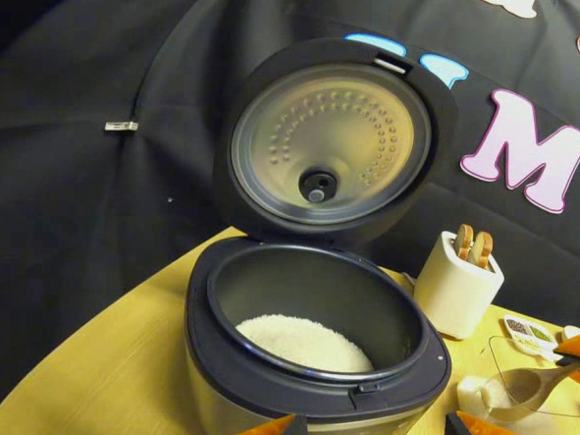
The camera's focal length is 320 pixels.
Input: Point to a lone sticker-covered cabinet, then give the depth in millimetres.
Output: The camera can't see the lone sticker-covered cabinet from here.
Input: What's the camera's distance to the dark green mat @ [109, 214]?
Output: I'd need a view that shows the dark green mat, and this one doesn't.
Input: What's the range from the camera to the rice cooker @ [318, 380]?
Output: 180 millimetres
